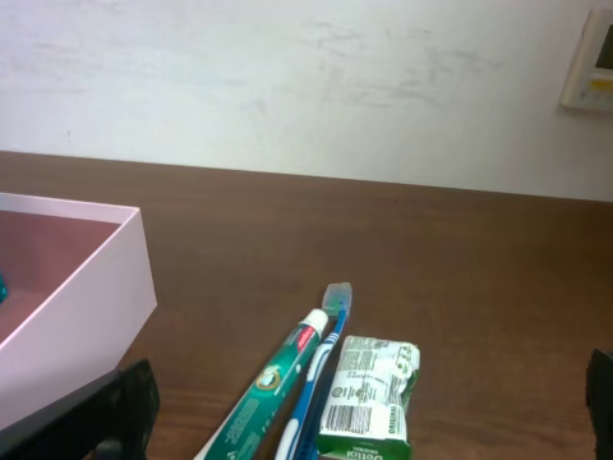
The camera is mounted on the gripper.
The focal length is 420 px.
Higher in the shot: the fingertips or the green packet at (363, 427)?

the fingertips

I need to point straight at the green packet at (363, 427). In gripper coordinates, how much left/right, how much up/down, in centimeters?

right by 0.4 centimeters and down by 12.9 centimeters

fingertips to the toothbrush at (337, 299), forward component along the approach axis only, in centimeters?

23.0 centimeters

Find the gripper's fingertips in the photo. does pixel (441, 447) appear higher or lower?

lower

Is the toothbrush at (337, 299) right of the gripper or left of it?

left

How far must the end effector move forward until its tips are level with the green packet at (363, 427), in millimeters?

95 millimeters

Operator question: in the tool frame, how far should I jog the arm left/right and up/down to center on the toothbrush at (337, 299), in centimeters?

left by 1.7 centimeters and down by 13.5 centimeters

